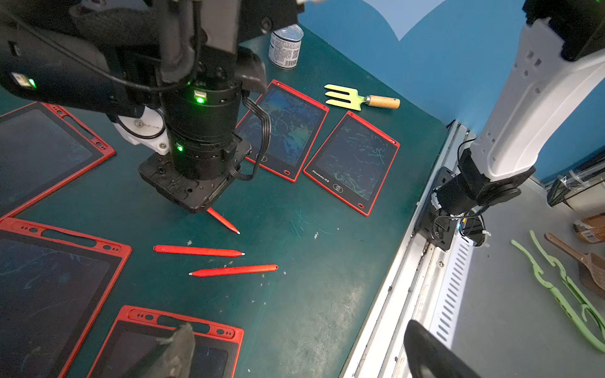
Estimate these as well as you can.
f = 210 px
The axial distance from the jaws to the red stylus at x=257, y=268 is 6.5 inches.
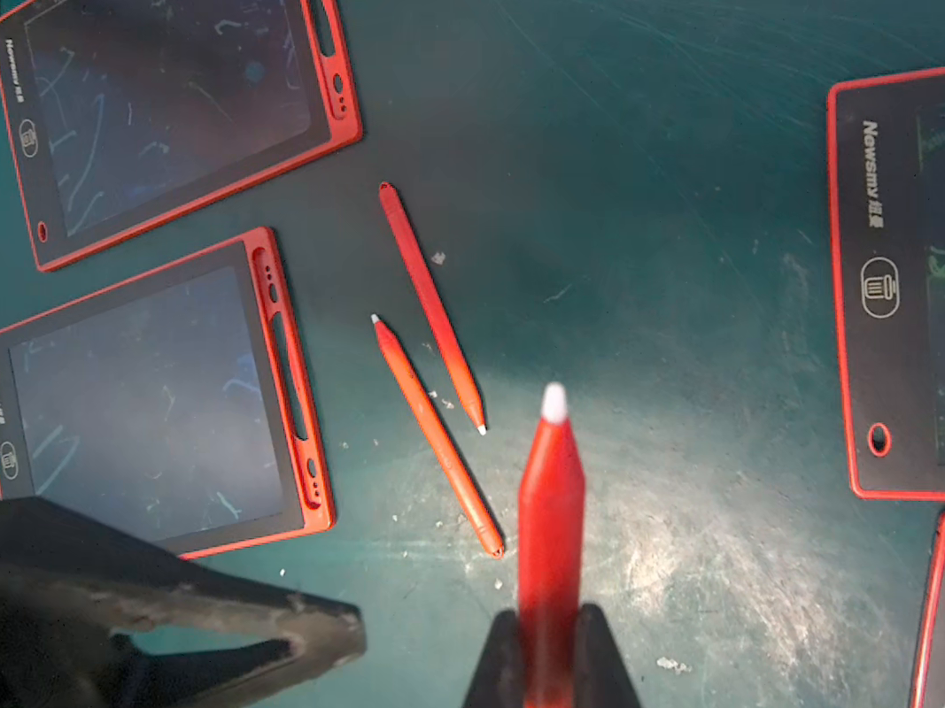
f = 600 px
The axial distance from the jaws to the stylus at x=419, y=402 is 6.4 inches.
